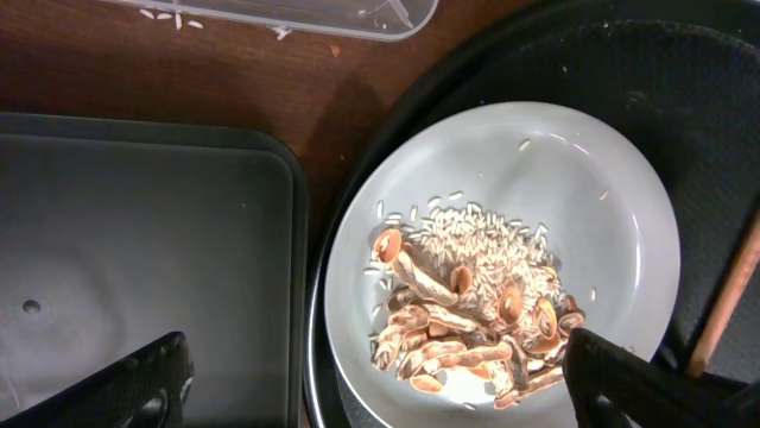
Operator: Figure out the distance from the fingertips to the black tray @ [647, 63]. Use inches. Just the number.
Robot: 8.1
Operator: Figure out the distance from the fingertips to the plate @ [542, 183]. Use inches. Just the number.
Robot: 6.2
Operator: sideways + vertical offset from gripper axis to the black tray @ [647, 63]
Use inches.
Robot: 5.5 right, then 2.2 up
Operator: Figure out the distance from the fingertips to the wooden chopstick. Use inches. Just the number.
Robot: 10.0
